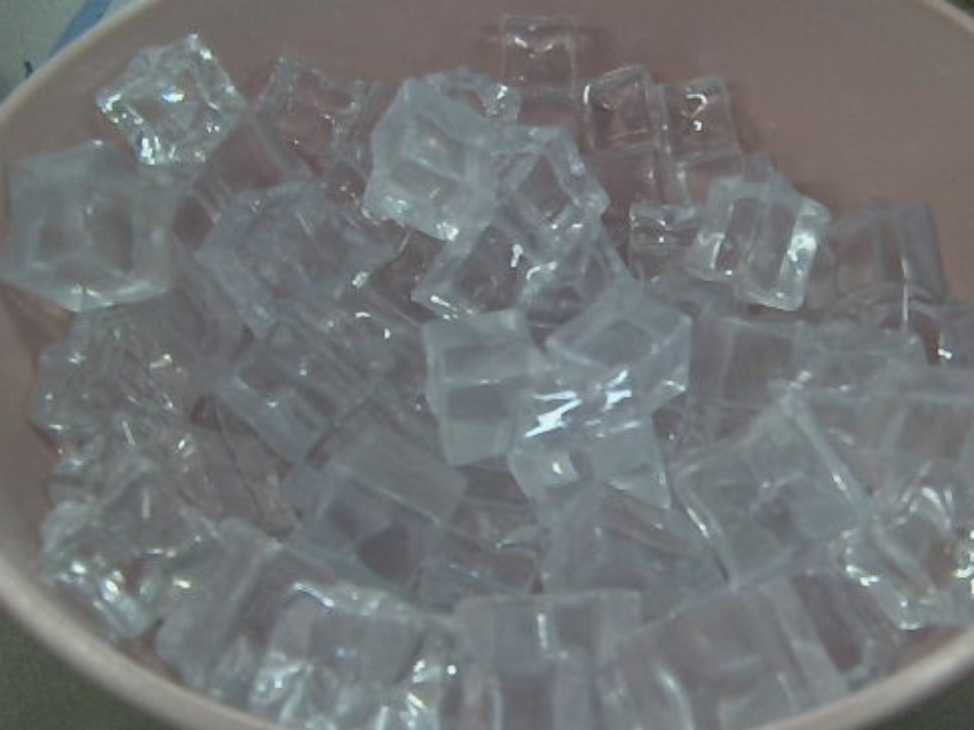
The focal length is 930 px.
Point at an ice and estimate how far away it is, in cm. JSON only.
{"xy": [91, 217], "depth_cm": 16.5}
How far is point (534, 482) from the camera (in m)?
0.17
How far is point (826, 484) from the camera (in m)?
0.15
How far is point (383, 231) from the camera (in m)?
0.20
